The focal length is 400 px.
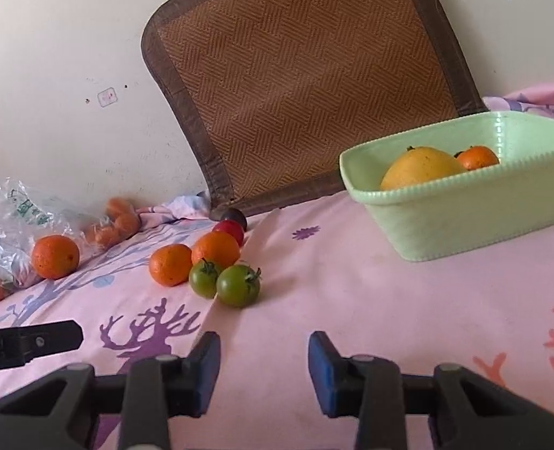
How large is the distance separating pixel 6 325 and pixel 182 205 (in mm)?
294

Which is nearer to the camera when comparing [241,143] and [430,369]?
[430,369]

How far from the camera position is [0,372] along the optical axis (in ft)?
0.89

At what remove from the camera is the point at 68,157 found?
613 mm

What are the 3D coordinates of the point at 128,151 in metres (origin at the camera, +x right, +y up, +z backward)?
(-0.231, 0.117, -0.589)

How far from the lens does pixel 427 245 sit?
227mm

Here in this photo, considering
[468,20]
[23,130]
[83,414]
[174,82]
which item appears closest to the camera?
[83,414]

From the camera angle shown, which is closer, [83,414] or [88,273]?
[83,414]

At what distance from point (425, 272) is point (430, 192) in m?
0.05

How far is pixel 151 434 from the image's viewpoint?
2.38 inches

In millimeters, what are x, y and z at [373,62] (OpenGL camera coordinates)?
(118, 198, -452)

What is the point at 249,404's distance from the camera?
0.17m

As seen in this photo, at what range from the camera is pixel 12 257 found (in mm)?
510

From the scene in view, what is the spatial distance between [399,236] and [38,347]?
0.708ft

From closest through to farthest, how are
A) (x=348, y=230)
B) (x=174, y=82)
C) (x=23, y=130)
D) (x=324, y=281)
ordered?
(x=324, y=281)
(x=348, y=230)
(x=174, y=82)
(x=23, y=130)

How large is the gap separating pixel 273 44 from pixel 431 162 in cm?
33.3

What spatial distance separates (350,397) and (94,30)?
0.62 m

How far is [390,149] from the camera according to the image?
354 millimetres

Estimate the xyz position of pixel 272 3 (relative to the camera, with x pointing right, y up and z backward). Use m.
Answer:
(-0.004, 0.279, -0.450)

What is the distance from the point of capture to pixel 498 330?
6.25 inches

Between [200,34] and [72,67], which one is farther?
[72,67]

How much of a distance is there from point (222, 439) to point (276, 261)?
166 millimetres

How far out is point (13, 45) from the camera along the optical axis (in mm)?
545
